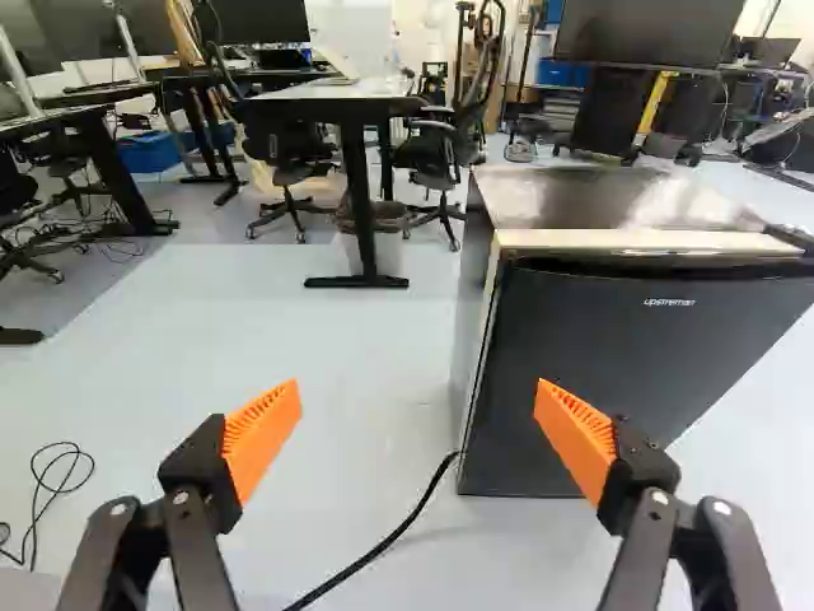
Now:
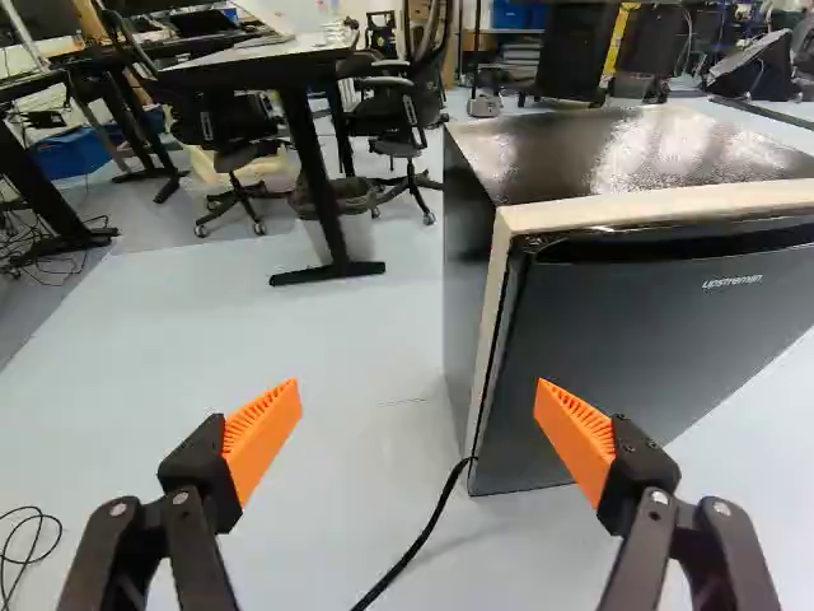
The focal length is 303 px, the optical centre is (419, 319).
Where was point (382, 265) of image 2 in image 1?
[406, 281]
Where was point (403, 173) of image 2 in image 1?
[436, 203]
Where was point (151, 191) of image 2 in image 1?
[213, 194]
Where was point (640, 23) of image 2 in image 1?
[677, 90]
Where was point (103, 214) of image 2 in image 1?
[168, 208]
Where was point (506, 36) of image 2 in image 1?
[548, 91]
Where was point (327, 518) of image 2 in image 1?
[326, 492]
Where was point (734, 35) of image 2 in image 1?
[774, 107]
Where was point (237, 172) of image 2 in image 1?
[291, 187]
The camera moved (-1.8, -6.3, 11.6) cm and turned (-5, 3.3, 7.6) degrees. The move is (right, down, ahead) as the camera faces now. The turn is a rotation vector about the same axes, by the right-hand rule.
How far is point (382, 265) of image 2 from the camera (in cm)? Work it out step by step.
Same point in image 1: (406, 281)
Lens distortion: small
With the camera's turn undone = (406, 281) rotated by (5, -3.3, -7.6) degrees = (381, 257)
Disparity in y = 257 - 265 = -8 px, too small to triangulate
Depth by eye ~ 149.2 cm
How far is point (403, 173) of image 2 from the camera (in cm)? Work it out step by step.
Same point in image 1: (436, 203)
Lens distortion: small
With the camera's turn undone = (436, 203) rotated by (5, -3.3, -7.6) degrees = (401, 172)
Disparity in x = 401 - 403 = -2 px, too small to triangulate
Depth by eye ~ 236.8 cm
